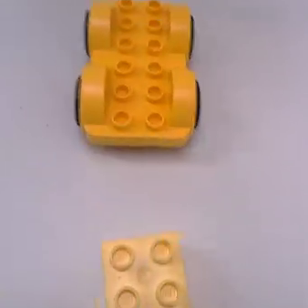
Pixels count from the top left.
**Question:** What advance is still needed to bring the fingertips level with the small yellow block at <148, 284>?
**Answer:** 2.9 cm

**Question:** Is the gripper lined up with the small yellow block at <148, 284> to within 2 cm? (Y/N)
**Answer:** N

